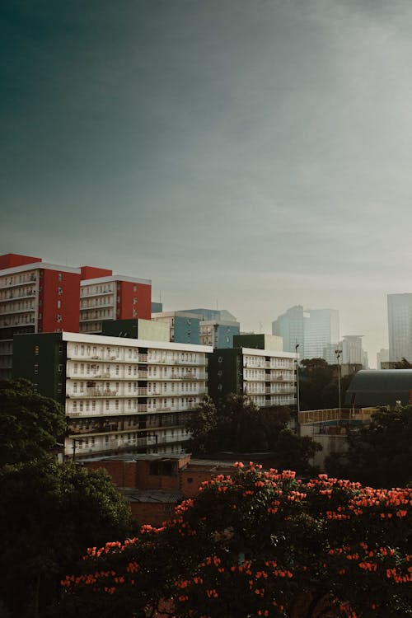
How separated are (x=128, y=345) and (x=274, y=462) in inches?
845

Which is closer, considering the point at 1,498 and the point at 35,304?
the point at 1,498

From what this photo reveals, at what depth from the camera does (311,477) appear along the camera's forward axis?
39.4m

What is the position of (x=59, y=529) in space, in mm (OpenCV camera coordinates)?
(-5030, 7581, 19594)

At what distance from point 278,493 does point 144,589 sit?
389 centimetres

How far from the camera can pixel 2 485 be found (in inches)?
820

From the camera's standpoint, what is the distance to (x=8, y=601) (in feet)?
66.7

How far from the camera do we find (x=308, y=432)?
49.0 metres

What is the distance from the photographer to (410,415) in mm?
35312

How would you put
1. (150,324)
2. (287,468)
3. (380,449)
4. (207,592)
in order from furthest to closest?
1. (150,324)
2. (287,468)
3. (380,449)
4. (207,592)

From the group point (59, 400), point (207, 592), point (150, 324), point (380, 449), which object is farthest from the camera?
point (150, 324)

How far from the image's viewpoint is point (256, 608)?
11.6m

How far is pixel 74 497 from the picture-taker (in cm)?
2027

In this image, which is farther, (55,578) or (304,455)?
(304,455)

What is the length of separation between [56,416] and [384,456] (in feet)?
76.1

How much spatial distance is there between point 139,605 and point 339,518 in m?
5.07

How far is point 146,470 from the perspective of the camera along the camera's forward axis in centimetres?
3741

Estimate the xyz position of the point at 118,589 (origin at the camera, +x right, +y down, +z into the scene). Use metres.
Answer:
(-1.99, 6.38, 12.95)

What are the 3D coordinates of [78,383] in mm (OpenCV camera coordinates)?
(-12025, 7044, 53812)

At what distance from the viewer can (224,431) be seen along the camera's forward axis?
53219mm

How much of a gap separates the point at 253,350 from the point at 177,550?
61.5 m

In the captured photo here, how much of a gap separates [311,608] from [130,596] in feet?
15.3

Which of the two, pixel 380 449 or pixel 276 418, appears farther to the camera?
pixel 276 418
